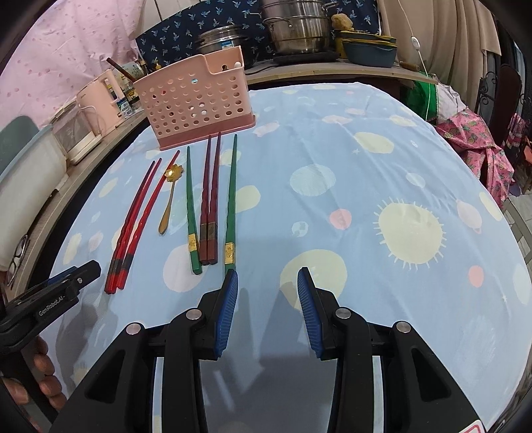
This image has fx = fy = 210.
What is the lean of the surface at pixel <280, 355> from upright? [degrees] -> 90°
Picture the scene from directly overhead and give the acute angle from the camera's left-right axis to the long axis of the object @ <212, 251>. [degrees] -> 82°
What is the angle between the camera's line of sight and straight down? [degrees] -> 42°
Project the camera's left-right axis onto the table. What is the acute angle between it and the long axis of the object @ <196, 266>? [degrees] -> 72°
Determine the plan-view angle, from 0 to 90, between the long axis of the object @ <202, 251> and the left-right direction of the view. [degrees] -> 80°
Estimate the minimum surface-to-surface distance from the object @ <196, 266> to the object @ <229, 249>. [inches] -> 0.8 inches
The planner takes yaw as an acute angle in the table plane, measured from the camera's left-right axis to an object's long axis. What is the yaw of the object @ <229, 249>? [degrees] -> 85°
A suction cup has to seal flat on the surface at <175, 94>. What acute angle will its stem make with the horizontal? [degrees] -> 2°
